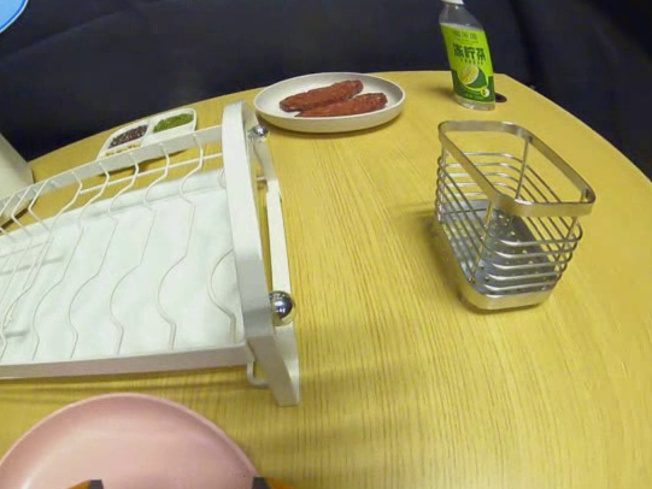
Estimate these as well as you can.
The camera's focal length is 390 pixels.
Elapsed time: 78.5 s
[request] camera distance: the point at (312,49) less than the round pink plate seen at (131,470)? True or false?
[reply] false
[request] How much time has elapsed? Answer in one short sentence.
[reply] The elapsed time is 78.5 seconds.
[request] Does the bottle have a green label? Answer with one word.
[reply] Yes
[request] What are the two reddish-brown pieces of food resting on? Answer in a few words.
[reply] A round, off-white plate
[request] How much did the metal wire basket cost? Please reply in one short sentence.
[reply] I can't tell the basket's price from the photo.
